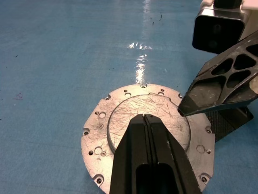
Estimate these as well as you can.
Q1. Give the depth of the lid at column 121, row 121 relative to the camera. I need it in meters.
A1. About 0.113 m

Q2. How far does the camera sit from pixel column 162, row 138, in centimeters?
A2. About 7.1 cm

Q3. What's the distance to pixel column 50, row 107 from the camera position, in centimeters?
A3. About 18.5 cm

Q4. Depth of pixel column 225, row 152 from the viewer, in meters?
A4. About 0.151 m

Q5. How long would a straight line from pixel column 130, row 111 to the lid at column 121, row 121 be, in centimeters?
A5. About 1.1 cm

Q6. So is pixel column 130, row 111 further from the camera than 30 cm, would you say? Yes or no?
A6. No

